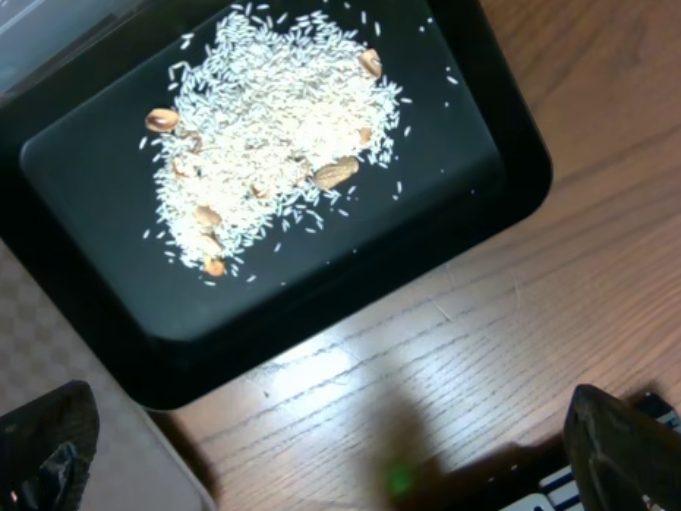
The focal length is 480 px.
Does point (135, 393) lie beyond 610 mm of the camera? No.
Work out whether point (163, 13) or point (123, 334) is the more distant one. point (123, 334)
What's the camera's distance to point (170, 98)? Give it in mm. A rough figure will do. Looks like 267 mm.
So is point (390, 133) further from the camera than 400 mm, would you say? No.
How far is point (375, 189) from where the picture was taken? Give it in mm. A rough figure will do. Somewhere near 288 mm.
What is the distance between the camera and point (265, 271)? Give it in mm. A rough figure will do. It's 300 mm away.
